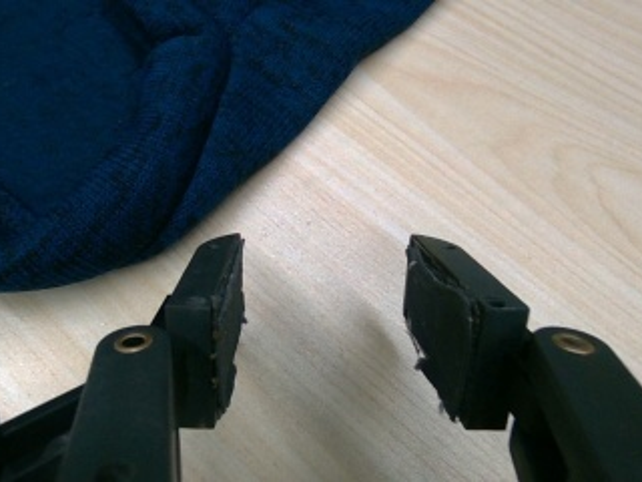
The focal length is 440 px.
From the lens, the knitted hem at pixel [131, 195] is about 0.11 meters away.
Of the surface at [374, 286] and the surface at [458, 254], the camera is closer to the surface at [458, 254].
The range from the camera to the surface at [462, 342] is 0.07 meters.
The depth of the surface at [107, 85] is 0.14 meters.
